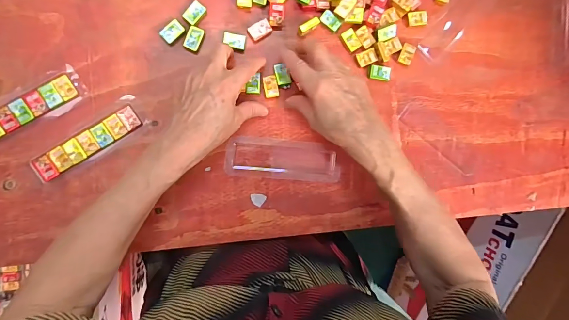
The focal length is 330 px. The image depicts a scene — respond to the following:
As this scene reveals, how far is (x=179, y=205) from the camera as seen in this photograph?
387 mm

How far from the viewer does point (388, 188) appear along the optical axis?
33.6cm

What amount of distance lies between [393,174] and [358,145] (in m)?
0.05

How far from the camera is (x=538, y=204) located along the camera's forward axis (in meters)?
0.45

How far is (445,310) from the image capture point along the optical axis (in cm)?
31.9

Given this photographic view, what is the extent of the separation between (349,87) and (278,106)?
9.7 cm

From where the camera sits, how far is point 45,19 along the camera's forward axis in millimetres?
359

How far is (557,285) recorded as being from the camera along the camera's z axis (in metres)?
0.94

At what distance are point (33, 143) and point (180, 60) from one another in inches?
7.27

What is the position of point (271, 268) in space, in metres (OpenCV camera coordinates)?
(-0.016, 0.135, 0.408)

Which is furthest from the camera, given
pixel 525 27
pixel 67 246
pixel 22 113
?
pixel 525 27

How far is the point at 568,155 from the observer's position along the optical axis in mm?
455

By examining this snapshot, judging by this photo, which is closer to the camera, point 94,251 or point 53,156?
point 94,251

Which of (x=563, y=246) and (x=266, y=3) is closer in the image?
(x=266, y=3)

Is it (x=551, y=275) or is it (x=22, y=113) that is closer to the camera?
(x=22, y=113)

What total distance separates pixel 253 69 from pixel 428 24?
0.23 m

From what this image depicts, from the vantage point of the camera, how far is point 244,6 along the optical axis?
0.38 m

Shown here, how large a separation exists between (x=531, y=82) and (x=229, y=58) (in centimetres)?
40.1

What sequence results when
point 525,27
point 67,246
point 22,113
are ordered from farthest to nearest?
point 525,27 → point 22,113 → point 67,246

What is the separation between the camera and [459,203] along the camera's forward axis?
435 millimetres

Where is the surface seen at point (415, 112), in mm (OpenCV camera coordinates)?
(168, -61, 422)

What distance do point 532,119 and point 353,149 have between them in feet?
0.94

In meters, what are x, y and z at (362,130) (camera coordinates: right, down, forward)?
(0.079, -0.029, 0.329)
